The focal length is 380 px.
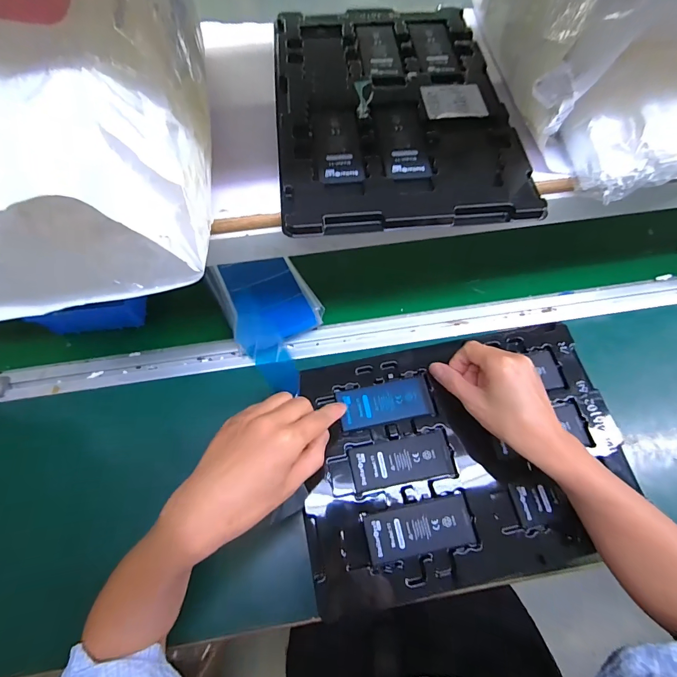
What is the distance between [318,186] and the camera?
34.2cm

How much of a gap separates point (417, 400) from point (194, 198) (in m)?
0.29

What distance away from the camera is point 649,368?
20.69 inches

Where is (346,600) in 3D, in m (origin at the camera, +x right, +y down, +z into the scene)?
(0.007, 0.231, 0.337)

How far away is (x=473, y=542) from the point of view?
35.6 cm

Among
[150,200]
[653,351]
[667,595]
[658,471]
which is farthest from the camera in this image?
[653,351]

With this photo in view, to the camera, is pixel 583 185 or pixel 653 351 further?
pixel 653 351

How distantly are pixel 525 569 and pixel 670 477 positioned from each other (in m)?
0.27

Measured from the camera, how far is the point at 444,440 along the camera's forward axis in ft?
1.29

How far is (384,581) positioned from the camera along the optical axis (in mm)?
342

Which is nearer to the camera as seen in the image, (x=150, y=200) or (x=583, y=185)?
(x=150, y=200)

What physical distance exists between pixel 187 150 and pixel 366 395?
0.28 meters

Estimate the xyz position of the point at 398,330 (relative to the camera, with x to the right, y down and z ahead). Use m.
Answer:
(0.087, -0.012, 0.552)

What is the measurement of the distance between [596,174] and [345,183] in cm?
22.2

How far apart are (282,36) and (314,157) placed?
7.99 inches

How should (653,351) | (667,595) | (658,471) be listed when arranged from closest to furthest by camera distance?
(667,595) < (658,471) < (653,351)

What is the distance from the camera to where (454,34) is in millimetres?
443

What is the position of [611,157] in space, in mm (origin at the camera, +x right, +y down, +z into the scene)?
(235, -155, 328)

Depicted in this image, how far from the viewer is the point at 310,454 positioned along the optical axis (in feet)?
1.02

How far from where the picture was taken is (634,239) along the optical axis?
631mm

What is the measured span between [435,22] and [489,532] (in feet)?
1.85

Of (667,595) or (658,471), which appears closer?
(667,595)

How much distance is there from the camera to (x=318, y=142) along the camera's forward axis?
364 millimetres
